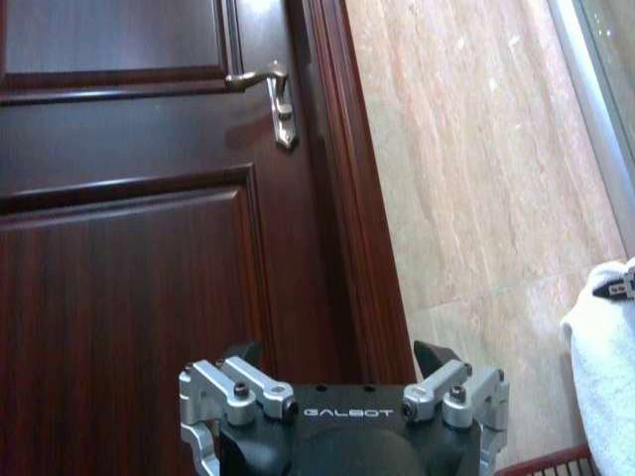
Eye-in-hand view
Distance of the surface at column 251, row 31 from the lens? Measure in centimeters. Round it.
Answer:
67 cm
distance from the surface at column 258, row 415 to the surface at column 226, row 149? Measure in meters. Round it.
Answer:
0.53 m
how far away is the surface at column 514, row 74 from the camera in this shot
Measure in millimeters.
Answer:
666 mm
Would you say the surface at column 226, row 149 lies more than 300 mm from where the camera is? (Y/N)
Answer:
Y
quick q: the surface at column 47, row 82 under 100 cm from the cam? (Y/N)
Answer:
Y
